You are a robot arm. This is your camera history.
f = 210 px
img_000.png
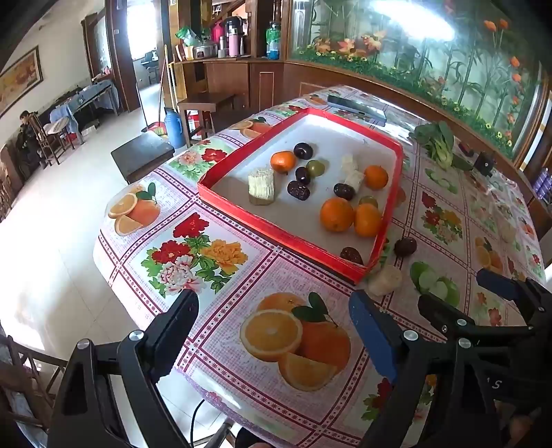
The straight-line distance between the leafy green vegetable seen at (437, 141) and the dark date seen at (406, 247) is 35 centimeters.
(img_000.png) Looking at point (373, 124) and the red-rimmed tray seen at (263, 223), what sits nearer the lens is the red-rimmed tray seen at (263, 223).
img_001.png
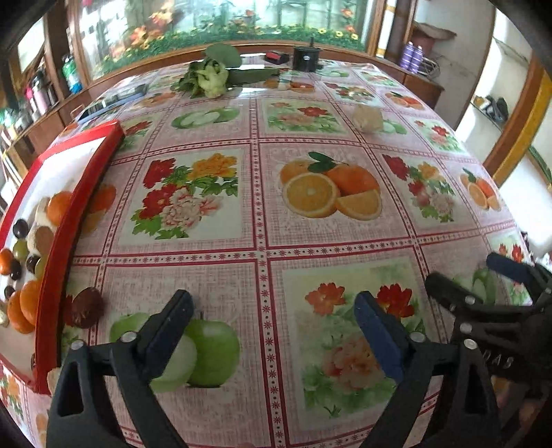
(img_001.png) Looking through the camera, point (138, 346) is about 6 centimeters away.
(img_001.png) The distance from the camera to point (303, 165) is 18 centimeters.
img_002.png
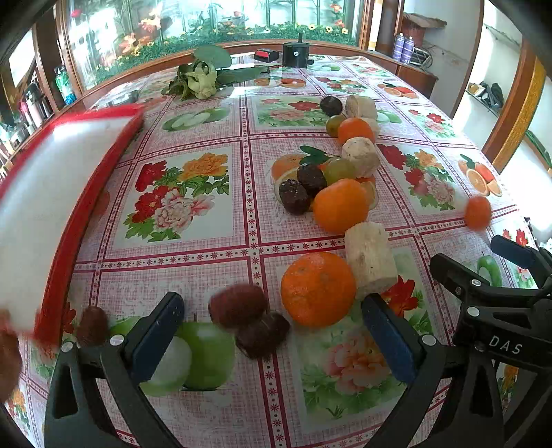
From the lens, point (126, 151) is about 20 centimeters away.
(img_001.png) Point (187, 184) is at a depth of 16 centimeters.
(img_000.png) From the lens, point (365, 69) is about 94 centimeters away.
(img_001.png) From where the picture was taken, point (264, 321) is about 11 centimeters away.
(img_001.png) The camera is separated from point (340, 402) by 8 centimeters.
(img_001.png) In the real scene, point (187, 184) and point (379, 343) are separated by 17 centimeters, point to point.
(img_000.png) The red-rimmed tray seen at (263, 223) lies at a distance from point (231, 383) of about 14 centimeters.
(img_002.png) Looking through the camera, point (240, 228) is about 14 centimeters away.
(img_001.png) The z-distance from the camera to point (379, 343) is 8 centimeters.
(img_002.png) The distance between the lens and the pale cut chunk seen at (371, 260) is 10 centimeters.
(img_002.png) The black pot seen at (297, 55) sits 34 centimeters from the camera.
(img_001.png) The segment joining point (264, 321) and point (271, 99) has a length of 28 centimeters.
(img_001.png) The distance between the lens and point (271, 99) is 26 centimeters.
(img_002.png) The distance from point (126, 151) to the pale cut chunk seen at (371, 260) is 27 centimeters.
